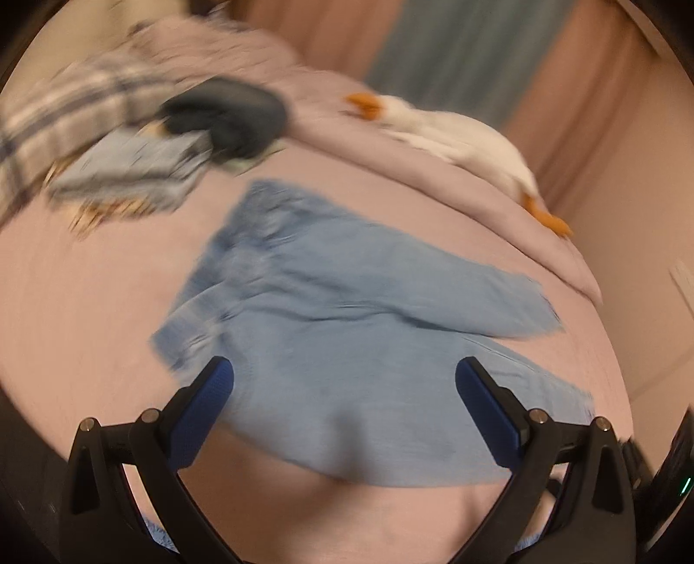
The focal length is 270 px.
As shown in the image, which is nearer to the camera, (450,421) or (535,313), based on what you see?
(450,421)

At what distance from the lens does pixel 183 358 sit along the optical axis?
165 mm

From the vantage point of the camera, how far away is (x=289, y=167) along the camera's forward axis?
443 mm

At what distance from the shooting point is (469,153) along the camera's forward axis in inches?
25.34

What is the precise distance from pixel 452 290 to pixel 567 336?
359mm

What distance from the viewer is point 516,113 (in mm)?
958

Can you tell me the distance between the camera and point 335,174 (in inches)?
19.17

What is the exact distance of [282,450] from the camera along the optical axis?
0.159 metres

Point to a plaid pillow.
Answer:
(61, 113)

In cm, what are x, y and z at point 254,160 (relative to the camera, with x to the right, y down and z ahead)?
(-16.0, -21.1, 40.0)

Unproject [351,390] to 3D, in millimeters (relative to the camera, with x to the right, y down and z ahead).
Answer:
(2, 89, 210)

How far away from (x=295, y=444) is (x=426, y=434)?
116 mm

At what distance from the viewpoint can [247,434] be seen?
15.7cm

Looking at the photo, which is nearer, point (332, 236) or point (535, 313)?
point (332, 236)

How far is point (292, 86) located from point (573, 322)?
1.011 metres

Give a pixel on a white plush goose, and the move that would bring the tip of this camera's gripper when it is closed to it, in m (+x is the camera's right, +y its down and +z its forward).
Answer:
(451, 135), offset (0.309, -0.480, 0.535)

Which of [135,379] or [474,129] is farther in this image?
[474,129]

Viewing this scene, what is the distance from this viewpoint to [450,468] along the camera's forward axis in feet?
0.610

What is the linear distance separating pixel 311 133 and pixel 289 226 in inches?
12.73
